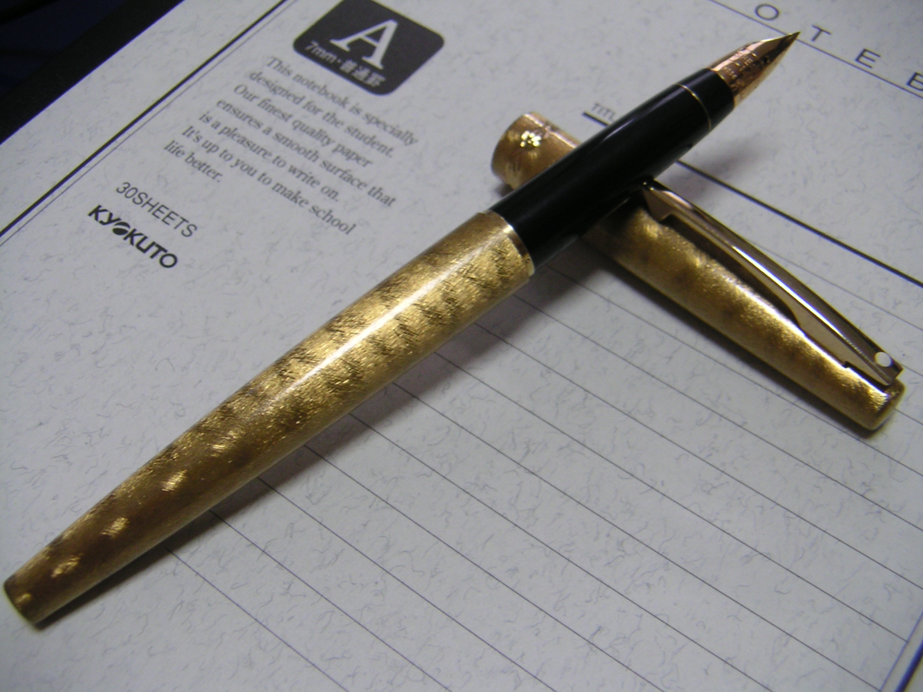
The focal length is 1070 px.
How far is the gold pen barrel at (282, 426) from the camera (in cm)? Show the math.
Endpoints: (13, 602), (519, 236)
Physical size ≈ 7.4 cm
Size in pixels = √((519 - 13)² + (602 - 236)²) = 624 px
Depth = focal length · physical size / size in pixels = 1070 · 7.4 / 624 = 12.7 cm
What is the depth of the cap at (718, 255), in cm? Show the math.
Endpoints: (506, 129), (901, 400)
Physical size ≈ 6.4 cm
Size in pixels = √((901 - 506)² + (400 - 129)²) = 479 px
Depth = focal length · physical size / size in pixels = 1070 · 6.4 / 479 = 14.3 cm
